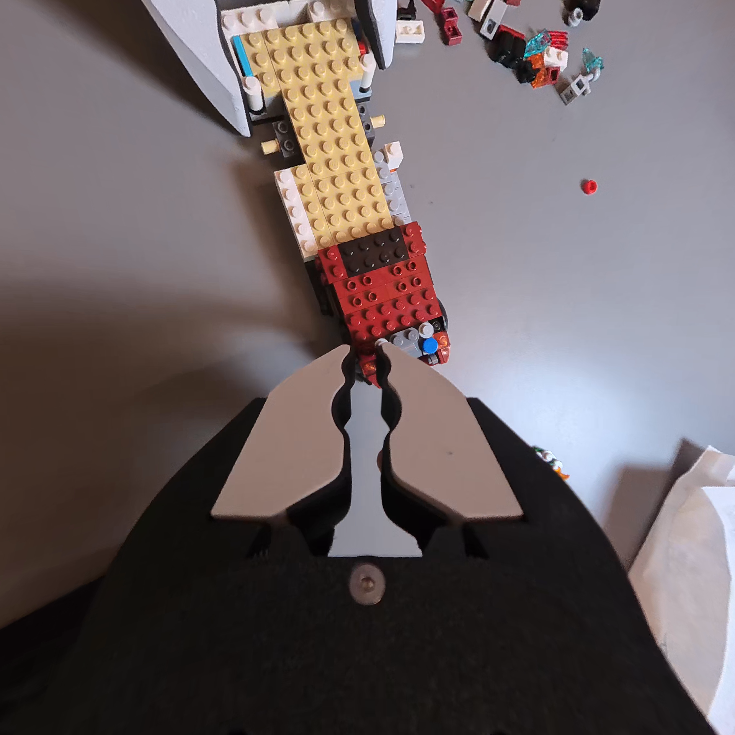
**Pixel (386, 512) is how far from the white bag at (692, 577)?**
26.1 centimetres

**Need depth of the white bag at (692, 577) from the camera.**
20.1 centimetres

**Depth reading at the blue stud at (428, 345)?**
15.6 centimetres

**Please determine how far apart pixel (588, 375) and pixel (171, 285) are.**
26.2 centimetres

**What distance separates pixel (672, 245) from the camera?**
21.8 centimetres

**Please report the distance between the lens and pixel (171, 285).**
15.4 centimetres

